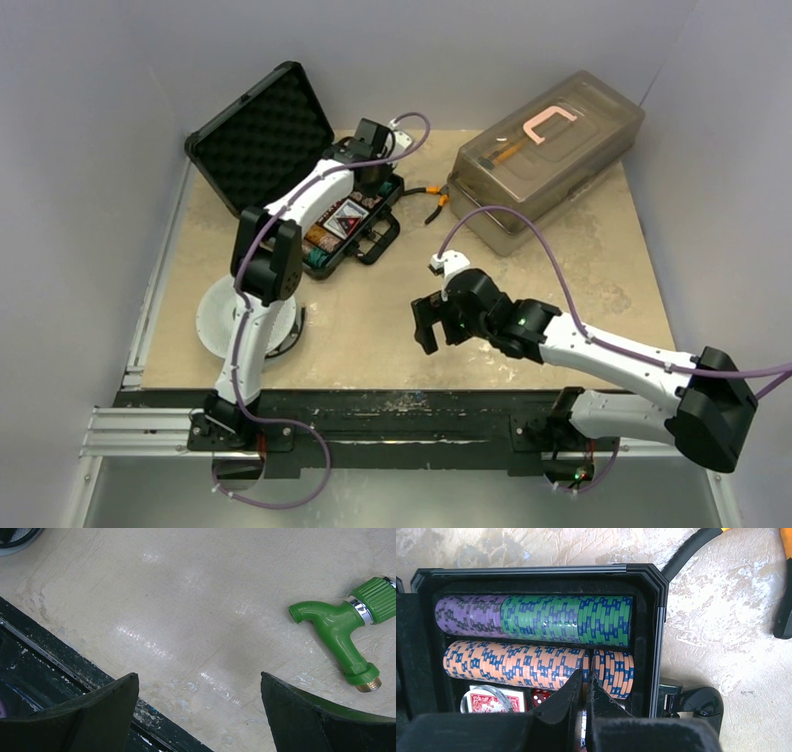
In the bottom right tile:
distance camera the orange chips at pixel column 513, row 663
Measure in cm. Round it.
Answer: 17 cm
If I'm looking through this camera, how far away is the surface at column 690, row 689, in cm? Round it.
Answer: 16 cm
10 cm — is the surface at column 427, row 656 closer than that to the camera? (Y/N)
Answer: N
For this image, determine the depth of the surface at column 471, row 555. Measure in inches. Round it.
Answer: 8 in
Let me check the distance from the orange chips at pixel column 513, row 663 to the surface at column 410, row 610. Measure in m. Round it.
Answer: 0.10 m
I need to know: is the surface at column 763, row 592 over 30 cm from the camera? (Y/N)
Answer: N
